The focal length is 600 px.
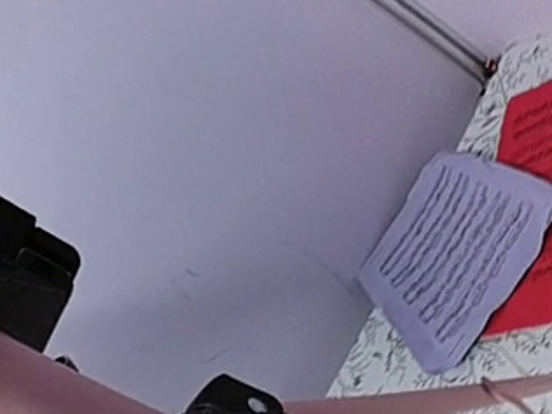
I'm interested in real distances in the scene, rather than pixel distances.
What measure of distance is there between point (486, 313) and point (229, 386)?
0.392 metres

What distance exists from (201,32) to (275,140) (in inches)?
6.45

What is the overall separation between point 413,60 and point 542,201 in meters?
0.355

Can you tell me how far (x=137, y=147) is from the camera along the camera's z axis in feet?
2.291

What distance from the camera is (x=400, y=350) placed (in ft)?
1.967

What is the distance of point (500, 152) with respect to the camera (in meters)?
0.613

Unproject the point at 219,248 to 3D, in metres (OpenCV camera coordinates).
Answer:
(-0.070, 0.051, 0.728)

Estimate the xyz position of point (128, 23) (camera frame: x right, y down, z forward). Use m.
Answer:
(-0.183, -0.221, 0.690)

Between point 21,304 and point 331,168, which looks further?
point 331,168

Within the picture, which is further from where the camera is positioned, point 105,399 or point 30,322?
point 30,322

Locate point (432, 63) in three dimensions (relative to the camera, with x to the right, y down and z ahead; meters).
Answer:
(0.216, -0.200, 0.794)

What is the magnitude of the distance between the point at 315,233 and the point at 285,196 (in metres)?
0.061

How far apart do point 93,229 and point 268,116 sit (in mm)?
255

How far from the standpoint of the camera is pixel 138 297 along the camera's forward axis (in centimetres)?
70.5

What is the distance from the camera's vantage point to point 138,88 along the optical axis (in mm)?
696

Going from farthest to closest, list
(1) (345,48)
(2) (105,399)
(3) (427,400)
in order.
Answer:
(1) (345,48)
(3) (427,400)
(2) (105,399)

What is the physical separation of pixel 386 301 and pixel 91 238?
35.1cm

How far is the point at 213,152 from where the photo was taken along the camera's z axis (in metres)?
0.723

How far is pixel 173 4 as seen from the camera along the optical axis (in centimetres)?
70.3

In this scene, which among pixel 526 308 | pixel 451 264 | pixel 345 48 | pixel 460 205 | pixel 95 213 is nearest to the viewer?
pixel 526 308

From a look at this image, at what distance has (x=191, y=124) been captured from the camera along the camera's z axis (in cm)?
71.4

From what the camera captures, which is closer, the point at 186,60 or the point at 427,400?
the point at 427,400

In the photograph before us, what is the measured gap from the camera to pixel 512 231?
51.8 cm
